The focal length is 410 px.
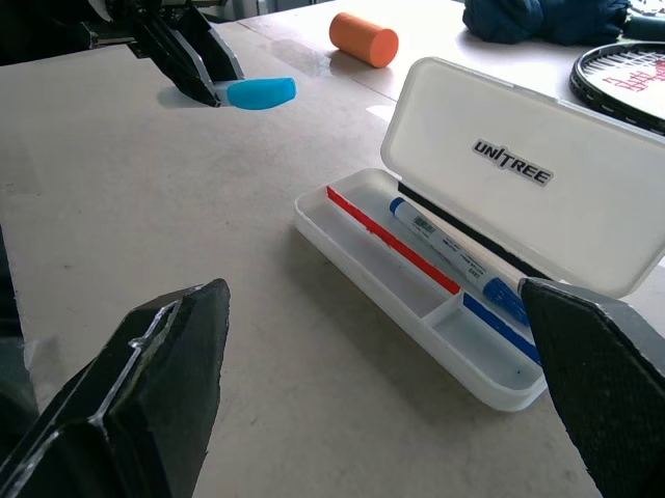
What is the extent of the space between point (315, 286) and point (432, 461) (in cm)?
11.8

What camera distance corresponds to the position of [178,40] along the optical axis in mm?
272

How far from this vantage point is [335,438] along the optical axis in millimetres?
190

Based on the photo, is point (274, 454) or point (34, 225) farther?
point (34, 225)

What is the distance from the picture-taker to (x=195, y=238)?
292mm

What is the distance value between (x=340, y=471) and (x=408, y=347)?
75 millimetres

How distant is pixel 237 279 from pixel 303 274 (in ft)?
0.140

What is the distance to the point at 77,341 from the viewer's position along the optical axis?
23.0 centimetres

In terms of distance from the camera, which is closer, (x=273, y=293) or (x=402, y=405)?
(x=402, y=405)

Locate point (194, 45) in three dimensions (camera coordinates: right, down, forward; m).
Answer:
(-0.099, -0.154, 0.303)

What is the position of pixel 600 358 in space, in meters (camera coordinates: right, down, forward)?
(0.048, 0.019, 0.072)

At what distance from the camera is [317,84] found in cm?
48.5

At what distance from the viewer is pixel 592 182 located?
22.8cm

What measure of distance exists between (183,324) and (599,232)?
0.782ft

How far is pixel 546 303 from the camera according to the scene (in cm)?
9.0

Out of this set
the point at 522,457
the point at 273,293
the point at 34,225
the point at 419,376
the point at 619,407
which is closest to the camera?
the point at 619,407

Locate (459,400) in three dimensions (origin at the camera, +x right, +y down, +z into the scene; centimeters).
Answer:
(6.5, 7.5, 20.3)

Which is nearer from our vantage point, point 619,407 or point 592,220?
point 619,407

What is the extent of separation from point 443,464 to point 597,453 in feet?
0.406

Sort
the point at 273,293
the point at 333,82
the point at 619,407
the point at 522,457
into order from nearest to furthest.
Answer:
the point at 619,407
the point at 522,457
the point at 273,293
the point at 333,82

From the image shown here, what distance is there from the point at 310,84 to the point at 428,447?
42.3cm

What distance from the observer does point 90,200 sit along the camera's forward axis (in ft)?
1.069

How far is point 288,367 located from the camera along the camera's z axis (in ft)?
0.711
